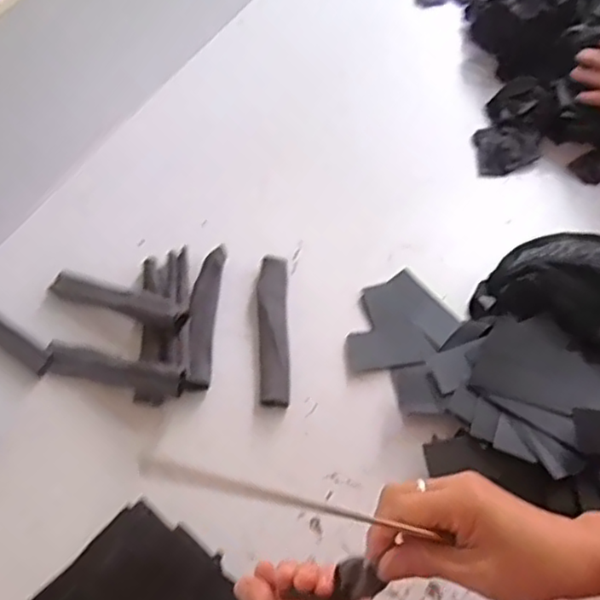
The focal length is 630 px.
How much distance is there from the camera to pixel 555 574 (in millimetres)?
360

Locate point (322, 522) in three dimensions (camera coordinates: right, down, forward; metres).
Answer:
(0.023, 0.229, 0.651)

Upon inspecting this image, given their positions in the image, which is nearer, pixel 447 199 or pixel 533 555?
pixel 533 555

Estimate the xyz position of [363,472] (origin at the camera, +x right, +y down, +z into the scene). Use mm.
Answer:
(68, 185, 677)

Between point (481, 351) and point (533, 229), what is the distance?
0.728 ft

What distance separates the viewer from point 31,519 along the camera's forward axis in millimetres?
715

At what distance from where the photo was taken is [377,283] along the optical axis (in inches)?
31.05

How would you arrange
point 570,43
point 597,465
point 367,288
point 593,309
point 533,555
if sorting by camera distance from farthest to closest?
point 570,43 > point 367,288 > point 593,309 > point 597,465 > point 533,555

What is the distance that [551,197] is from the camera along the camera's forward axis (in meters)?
0.854

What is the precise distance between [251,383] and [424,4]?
28.57 inches

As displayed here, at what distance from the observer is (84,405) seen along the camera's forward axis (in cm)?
72.9

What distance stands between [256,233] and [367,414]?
294mm

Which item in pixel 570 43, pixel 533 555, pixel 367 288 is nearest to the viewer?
pixel 533 555

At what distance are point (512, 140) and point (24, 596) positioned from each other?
828 mm

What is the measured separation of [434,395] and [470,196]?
12.47 inches

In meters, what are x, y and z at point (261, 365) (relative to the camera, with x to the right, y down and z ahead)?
(-0.045, 0.076, 0.736)

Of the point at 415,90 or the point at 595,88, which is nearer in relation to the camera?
the point at 595,88

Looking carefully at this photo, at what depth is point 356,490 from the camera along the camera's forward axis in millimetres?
672

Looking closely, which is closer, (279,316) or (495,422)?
(495,422)

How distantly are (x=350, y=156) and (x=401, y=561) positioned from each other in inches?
24.89

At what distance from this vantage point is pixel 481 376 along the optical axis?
2.236 ft

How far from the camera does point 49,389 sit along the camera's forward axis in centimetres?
74.4

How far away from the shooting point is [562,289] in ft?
2.358
